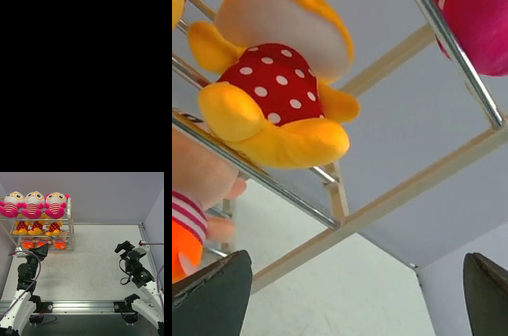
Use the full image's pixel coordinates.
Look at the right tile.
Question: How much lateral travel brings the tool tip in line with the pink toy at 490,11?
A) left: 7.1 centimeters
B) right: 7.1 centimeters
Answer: B

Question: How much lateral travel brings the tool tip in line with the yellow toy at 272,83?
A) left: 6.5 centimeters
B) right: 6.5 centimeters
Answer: A

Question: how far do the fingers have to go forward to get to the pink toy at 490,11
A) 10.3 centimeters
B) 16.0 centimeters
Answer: B

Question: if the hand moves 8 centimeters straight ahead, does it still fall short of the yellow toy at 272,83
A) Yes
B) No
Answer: A

